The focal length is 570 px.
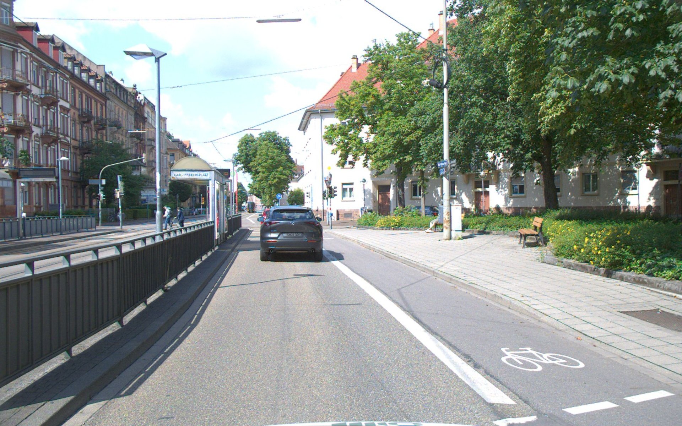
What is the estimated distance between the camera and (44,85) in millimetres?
57397

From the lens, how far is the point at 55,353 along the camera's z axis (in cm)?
498

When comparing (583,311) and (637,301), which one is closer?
(583,311)

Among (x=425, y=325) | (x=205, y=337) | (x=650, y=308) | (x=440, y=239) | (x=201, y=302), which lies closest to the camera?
(x=205, y=337)

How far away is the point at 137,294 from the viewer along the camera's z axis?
755 centimetres

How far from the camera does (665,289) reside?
9.23m

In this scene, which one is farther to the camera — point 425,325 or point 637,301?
point 637,301

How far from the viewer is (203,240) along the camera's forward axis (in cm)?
1546

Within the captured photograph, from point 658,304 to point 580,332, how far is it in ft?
7.10

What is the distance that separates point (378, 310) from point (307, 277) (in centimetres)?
419

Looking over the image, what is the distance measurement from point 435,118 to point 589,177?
2036cm

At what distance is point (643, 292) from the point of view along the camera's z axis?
9185 mm

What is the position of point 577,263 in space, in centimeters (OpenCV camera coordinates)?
(481, 107, 1193)

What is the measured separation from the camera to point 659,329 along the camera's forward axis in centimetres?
708

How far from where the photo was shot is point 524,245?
17.4 metres

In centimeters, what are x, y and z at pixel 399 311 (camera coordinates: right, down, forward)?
(79, 145, 854)

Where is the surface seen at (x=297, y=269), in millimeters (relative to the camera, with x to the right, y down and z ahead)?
(-1214, 1406, 14074)

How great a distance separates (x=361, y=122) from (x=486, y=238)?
27624mm

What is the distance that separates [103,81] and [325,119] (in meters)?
38.9

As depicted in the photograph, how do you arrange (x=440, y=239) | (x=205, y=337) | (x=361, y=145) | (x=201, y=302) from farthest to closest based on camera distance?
(x=361, y=145) → (x=440, y=239) → (x=201, y=302) → (x=205, y=337)

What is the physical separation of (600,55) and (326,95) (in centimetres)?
4928

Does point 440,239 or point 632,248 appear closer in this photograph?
point 632,248

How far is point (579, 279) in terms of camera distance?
10.6m
